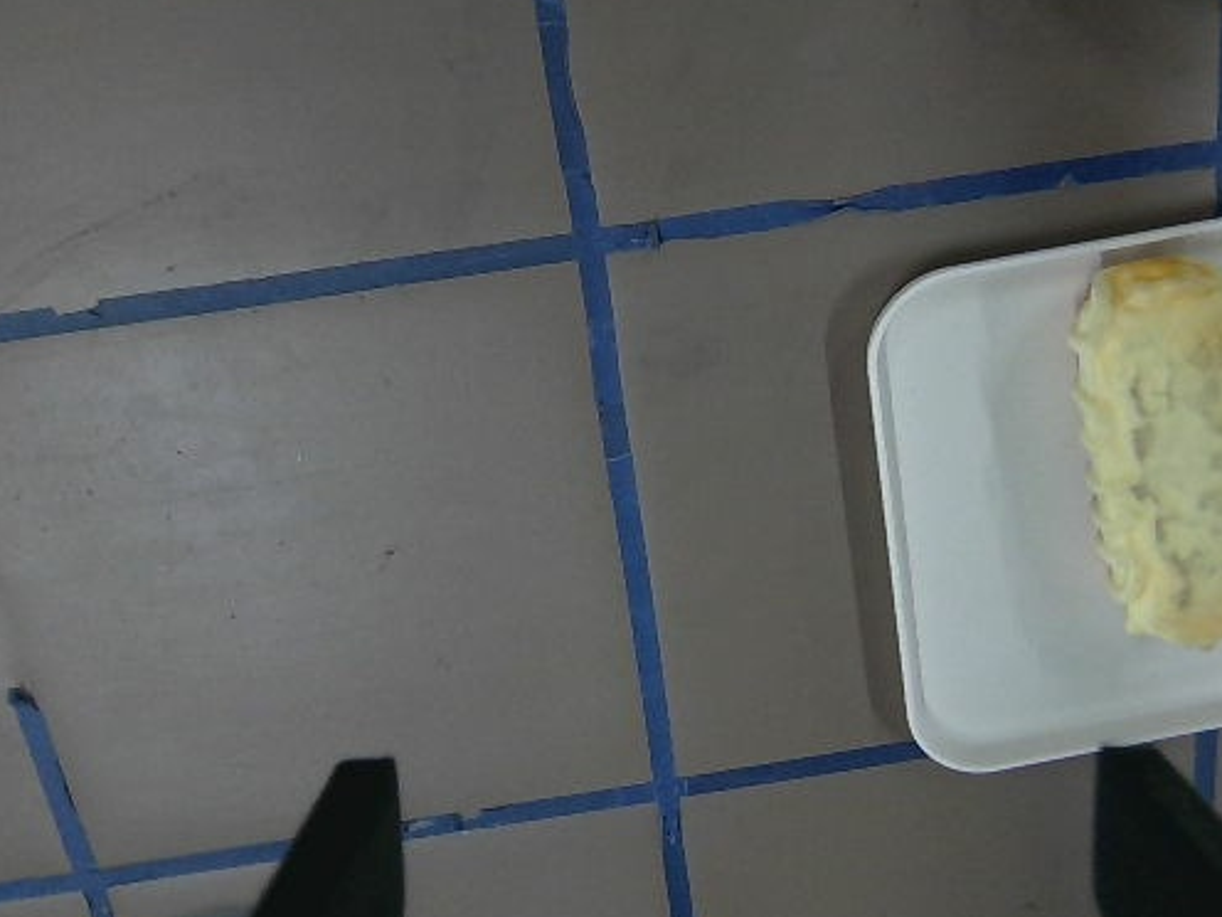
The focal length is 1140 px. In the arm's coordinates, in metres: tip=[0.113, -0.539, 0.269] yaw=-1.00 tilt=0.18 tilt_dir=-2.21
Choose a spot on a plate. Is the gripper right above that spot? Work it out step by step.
Plate: pixel (1026, 669)
Going straight down, the gripper lands at: (642, 334)
Gap right in the image ≈ 0.159 m
Gap up in the image ≈ -0.152 m
Image right, in the arm's axes = (cos(yaw), sin(yaw)) = (cos(-1.00), sin(-1.00)) = (0.540, -0.841)
Image up, in the arm's axes = (-sin(yaw), cos(yaw)) = (0.841, 0.540)
Move = gap right · image right + gap up · image up = 0.159 · (0.540, -0.841) + (-0.152) · (0.841, 0.540) = (-0.042, -0.216) m
New position = tip + move = (0.113, -0.539) + (-0.042, -0.216) = (0.071, -0.755) m
Distance to move = √((-0.042)² + (-0.216)²) = 0.220 m
Lined up (within 0.02 m)? 0.220 ≥ 0.02, so no
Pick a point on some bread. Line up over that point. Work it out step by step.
Bread: pixel (1173, 336)
Going straight down, the gripper lands at: (642, 334)
Gap right in the image ≈ 0.183 m
Gap up in the image ≈ 0.002 m
Image right, in the arm's axes = (cos(yaw), sin(yaw)) = (cos(-1.00), sin(-1.00)) = (0.540, -0.841)
Image up, in the arm's axes = (-sin(yaw), cos(yaw)) = (0.841, 0.540)
Move = gap right · image right + gap up · image up = 0.183 · (0.540, -0.841) + 0.002 · (0.841, 0.540) = (0.101, -0.153) m
New position = tip + move = (0.113, -0.539) + (0.101, -0.153) = (0.214, -0.692) m
Distance to move = √(0.101² + (-0.153)²) = 0.183 m
Lined up before moving (within 0.02 m)? 0.183 ≥ 0.02, so no
